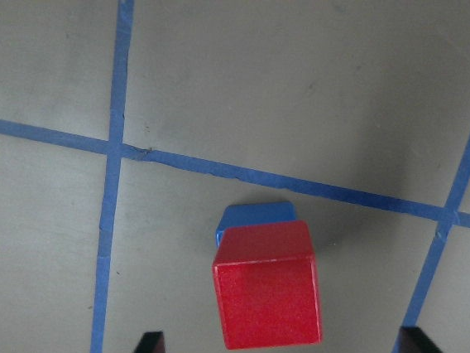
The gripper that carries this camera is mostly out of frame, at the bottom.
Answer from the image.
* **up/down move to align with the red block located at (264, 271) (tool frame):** Up 23 millimetres.
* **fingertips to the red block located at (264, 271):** 32 millimetres.
